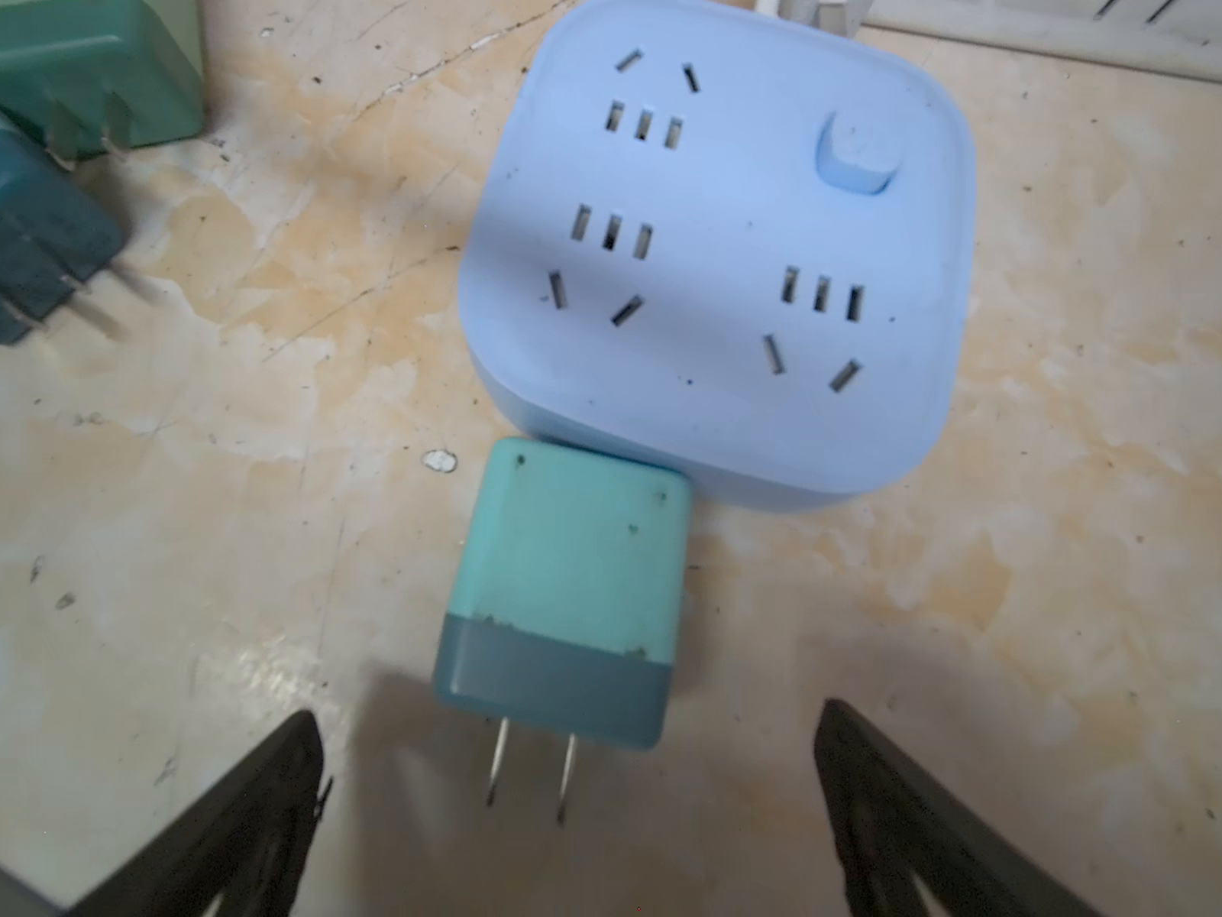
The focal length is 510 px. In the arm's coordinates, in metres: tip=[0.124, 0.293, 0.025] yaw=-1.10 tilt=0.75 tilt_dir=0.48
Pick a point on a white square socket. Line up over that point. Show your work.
White square socket: at (716, 269)
Spot straight below the gripper: (558, 739)
Gap right in the picture ≈ 0.030 m
Gap up in the picture ≈ 0.080 m
Picture right, in the arm's axes = (cos(yaw), sin(yaw)) = (cos(-1.10), sin(-1.10)) = (0.454, -0.891)
Picture up, in the arm's axes = (-sin(yaw), cos(yaw)) = (0.891, 0.454)
Move = gap right * picture right + gap up * picture up = 0.030 * (0.454, -0.891) + 0.080 * (0.891, 0.454) = (0.085, 0.010) m
New position = tip + move = (0.124, 0.293) + (0.085, 0.010) = (0.209, 0.303) m
Distance to move = sqrt(0.085^2 + 0.010^2) = 0.086 m
Lined up before the move (within 0.02 m)? 0.086 >= 0.02, so no
